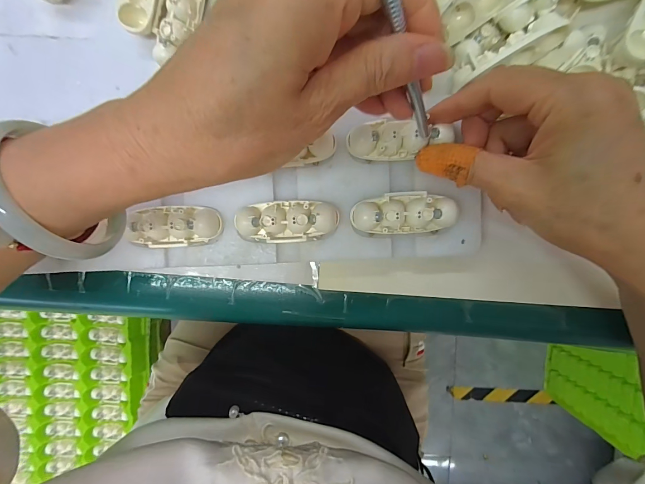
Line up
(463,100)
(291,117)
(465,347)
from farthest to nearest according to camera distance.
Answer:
(465,347) → (463,100) → (291,117)

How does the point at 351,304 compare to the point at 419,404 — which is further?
the point at 419,404

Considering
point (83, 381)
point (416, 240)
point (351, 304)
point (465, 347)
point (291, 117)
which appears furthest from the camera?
point (465, 347)

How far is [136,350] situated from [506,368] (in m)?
1.085

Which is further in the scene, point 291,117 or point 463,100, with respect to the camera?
point 463,100

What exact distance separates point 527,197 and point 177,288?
0.731 feet

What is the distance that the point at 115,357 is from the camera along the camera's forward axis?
497 mm

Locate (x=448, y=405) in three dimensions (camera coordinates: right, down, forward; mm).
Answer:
(423, 547, 1094)

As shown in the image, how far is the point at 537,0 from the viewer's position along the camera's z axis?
0.177m

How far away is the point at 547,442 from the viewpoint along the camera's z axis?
107.3 centimetres

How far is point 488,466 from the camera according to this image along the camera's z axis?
1.079 m

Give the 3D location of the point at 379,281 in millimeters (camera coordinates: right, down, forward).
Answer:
(40, 28, 227)

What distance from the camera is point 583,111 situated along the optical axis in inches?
5.06

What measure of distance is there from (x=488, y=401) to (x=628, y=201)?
119.3cm

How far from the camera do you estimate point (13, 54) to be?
225mm

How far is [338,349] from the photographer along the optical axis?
0.376m

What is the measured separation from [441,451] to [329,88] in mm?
1327

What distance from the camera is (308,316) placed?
236 mm

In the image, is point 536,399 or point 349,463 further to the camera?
point 536,399

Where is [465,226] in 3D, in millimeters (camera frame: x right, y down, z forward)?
(89, -10, 204)

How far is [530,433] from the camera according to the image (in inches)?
42.98

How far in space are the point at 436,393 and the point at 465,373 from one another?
0.119m

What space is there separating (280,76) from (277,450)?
222 millimetres
